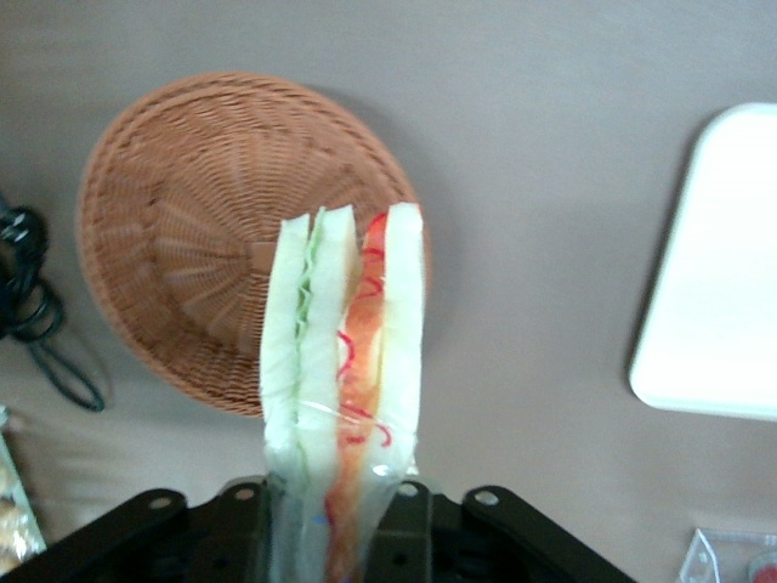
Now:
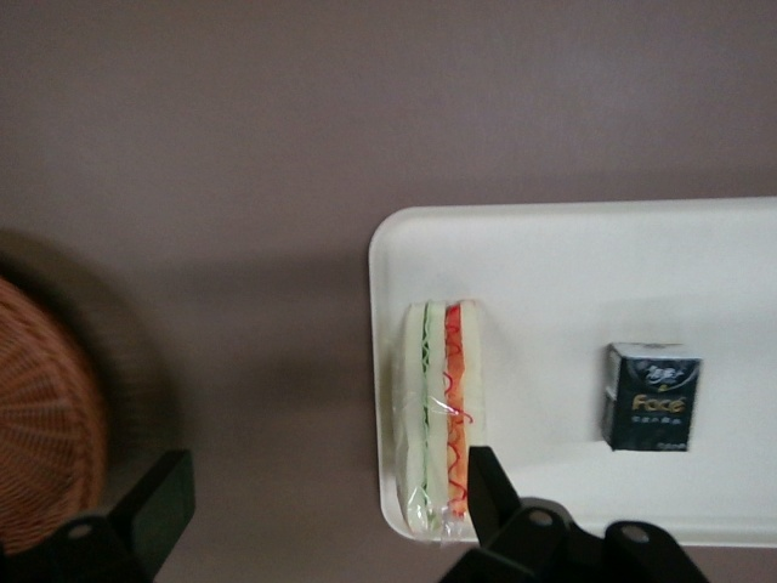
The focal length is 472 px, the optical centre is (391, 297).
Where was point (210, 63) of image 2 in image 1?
out of view
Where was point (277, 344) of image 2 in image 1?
[575, 222]
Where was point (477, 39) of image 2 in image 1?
out of view
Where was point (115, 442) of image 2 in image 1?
hidden
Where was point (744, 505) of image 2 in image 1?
out of view
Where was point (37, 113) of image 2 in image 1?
out of view
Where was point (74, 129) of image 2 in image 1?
out of view
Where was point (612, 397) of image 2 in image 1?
out of view
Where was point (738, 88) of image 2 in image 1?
out of view
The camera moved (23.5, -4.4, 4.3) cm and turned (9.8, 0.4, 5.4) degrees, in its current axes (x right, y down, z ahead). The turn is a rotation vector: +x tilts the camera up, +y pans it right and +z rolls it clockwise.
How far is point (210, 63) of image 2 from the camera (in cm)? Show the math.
Same point in image 1: out of view, so can't triangulate
Depth by eye ≈ 31.3 cm
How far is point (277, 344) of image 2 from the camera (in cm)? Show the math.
Same point in image 1: (575, 222)
Lens distortion: small
With the camera's turn undone = (575, 222) rotated by (-9.8, -0.4, -5.4) degrees = (564, 287)
Shift in x = 564 - 277 = 287 px
Pixels from centre = 564 - 391 = 173 px
Depth = (focal length × move right - pixels from centre × move ahead) / shift = (472 × 23.5 - 173 × 4.3) / 287 = (11092 - 743.9) / 287 = 10348.1 / 287 = 36.1 cm
